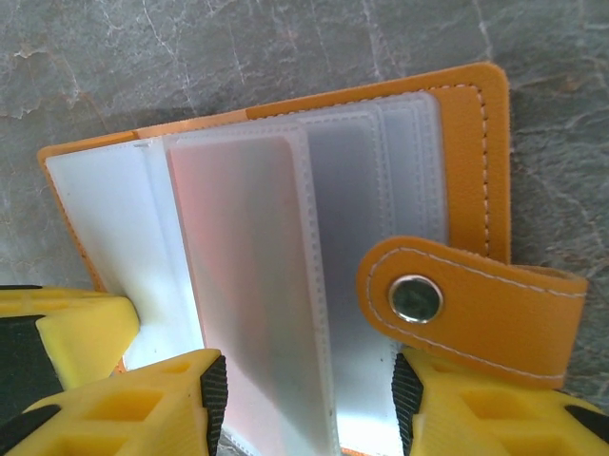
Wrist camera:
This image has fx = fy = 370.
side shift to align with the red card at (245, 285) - 1.8cm to the left.
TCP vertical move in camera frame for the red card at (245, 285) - Up.
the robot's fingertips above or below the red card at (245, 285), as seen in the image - Below.
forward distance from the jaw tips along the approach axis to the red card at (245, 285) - 1.9cm.
